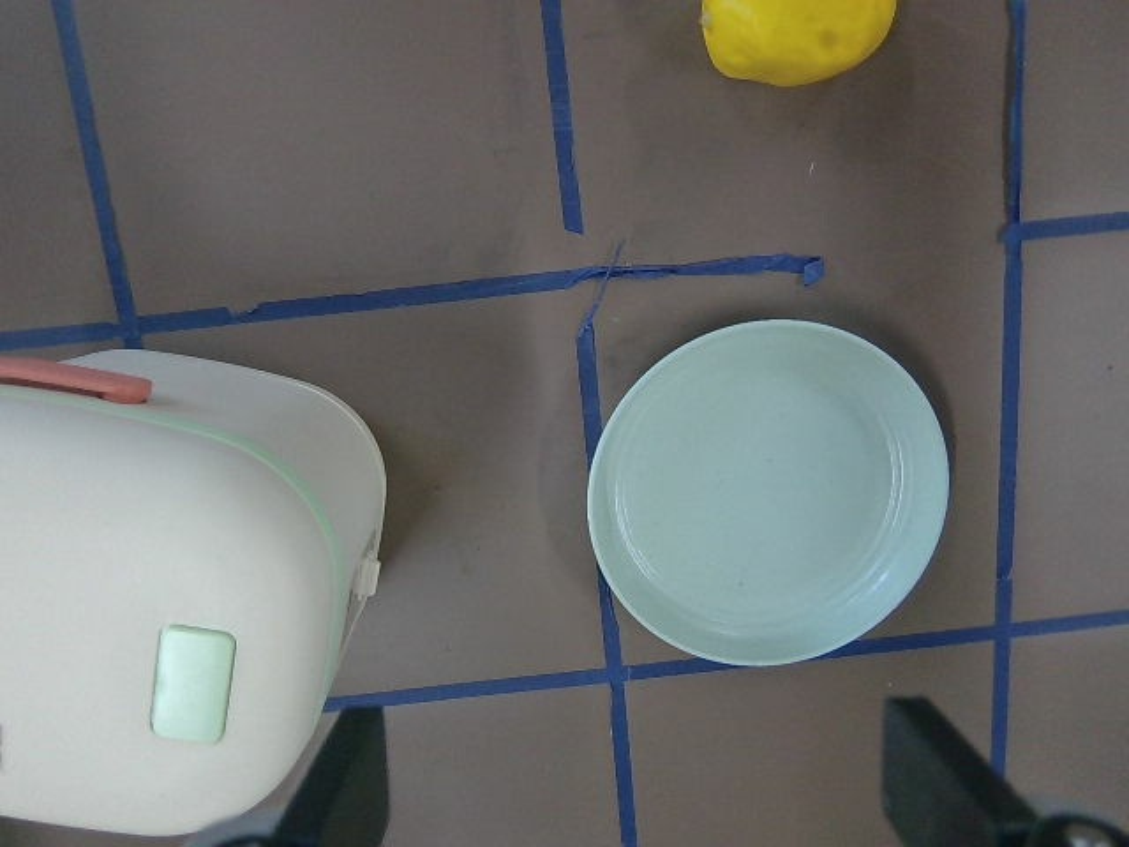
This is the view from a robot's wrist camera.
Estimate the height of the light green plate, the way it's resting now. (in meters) It's 0.019 m tall.
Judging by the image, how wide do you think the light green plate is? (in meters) I'd say 0.201 m.
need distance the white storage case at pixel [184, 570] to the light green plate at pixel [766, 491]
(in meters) That's roughly 0.308 m.
